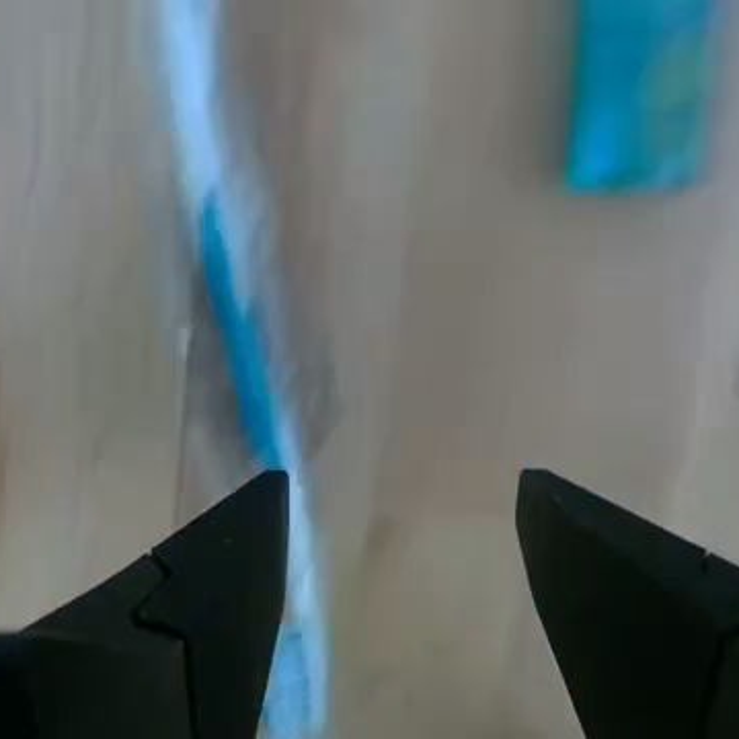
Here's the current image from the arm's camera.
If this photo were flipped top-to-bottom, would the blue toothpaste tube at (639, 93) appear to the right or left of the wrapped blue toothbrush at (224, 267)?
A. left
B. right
B. right
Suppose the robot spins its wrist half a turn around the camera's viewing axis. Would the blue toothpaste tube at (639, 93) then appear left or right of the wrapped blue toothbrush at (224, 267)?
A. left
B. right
A. left
